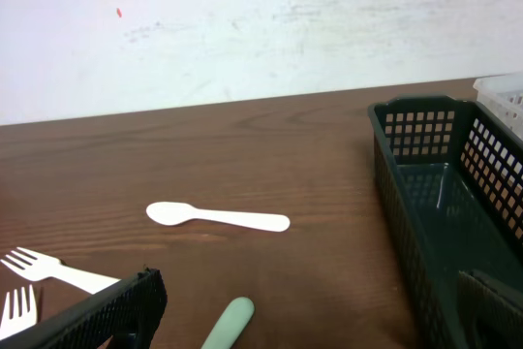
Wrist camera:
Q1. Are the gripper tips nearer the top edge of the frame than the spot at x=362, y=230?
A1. No.

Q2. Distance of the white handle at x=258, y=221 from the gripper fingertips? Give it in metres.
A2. That's about 0.247 metres.

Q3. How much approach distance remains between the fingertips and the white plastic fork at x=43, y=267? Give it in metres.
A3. Looks like 0.161 metres.

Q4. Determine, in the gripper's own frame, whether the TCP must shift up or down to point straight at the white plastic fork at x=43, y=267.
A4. Go down.

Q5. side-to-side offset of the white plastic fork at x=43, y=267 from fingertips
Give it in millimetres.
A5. Just about 256 millimetres left.

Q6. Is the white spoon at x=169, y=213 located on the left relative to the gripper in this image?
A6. yes

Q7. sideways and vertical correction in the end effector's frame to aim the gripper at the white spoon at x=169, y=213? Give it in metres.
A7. It's 0.154 metres left and 0.123 metres down.

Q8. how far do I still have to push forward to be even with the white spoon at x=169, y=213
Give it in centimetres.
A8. 22.8 centimetres or so.

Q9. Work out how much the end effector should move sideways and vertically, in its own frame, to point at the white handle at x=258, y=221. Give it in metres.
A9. Shift 0.051 metres left and 0.120 metres down.

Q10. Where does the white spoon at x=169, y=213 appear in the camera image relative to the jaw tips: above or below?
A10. The white spoon at x=169, y=213 appears above the jaw tips in the camera image.

